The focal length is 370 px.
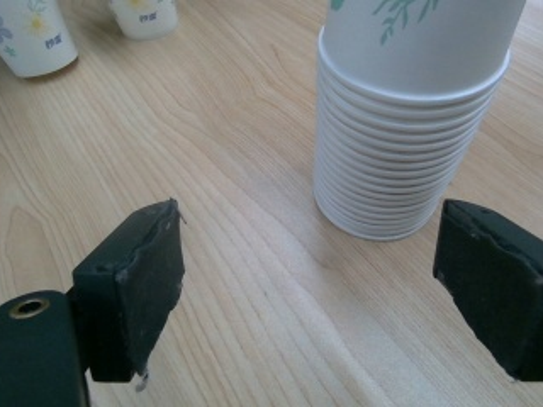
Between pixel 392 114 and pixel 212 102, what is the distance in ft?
0.570

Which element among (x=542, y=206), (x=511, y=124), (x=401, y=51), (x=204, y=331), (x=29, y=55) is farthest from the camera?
(x=29, y=55)

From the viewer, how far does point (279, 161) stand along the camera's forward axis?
0.237 meters

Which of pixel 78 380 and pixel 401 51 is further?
pixel 401 51

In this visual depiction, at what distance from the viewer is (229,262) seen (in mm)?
198

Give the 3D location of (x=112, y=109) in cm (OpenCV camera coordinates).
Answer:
(-12.0, -7.1, 27.9)

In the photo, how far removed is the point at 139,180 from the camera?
0.775 feet

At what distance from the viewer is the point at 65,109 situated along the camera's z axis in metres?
0.283

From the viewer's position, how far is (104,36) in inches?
13.42

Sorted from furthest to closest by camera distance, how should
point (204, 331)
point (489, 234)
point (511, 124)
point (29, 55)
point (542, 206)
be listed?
point (29, 55) → point (511, 124) → point (542, 206) → point (204, 331) → point (489, 234)

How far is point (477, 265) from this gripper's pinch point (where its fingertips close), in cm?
4.7

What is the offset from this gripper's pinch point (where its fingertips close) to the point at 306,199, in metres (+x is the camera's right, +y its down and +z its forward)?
(0.010, -0.011, 0.107)

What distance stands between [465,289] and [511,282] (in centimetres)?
1.7

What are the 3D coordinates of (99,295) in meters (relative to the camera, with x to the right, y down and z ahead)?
(-0.031, 0.017, 0.066)

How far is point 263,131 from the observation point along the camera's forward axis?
0.255 metres

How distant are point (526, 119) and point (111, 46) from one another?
33.8cm

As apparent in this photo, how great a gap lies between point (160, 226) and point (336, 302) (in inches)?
4.70

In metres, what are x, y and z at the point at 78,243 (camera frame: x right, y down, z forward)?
(-0.110, 0.023, 0.212)

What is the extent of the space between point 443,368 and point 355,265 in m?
0.061

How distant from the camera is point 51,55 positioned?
0.958 ft

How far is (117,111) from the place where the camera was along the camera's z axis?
10.94 inches

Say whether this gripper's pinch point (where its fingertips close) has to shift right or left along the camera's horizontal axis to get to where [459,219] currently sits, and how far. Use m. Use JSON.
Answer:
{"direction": "right", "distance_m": 0.034}

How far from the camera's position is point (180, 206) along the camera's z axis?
22.2 centimetres

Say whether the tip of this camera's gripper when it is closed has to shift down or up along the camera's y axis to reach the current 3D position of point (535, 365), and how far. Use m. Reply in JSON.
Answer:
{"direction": "down", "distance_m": 0.023}

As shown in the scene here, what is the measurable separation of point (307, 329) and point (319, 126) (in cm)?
9.6

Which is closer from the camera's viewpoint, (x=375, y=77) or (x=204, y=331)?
(x=375, y=77)

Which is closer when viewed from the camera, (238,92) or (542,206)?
(542,206)
